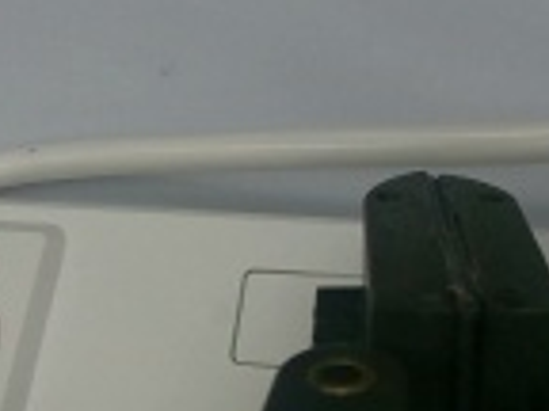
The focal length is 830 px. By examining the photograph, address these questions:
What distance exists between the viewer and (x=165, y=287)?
0.405 ft

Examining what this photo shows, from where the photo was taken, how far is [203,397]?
0.116 m

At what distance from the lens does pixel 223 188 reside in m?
0.156

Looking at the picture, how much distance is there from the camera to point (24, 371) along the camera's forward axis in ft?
0.400

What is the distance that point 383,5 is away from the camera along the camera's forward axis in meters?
0.166

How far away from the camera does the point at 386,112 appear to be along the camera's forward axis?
156 millimetres

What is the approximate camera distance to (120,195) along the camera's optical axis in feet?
0.524

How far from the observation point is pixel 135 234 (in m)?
0.128

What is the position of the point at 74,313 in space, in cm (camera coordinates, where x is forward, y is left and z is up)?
(12.5, 2.9, -1.6)

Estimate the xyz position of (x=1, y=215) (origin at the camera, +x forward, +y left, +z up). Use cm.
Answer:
(13.3, 4.2, -0.1)

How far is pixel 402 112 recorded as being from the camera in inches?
6.12

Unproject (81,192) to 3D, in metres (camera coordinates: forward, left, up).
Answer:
(0.161, 0.036, 0.003)

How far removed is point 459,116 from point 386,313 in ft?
0.279
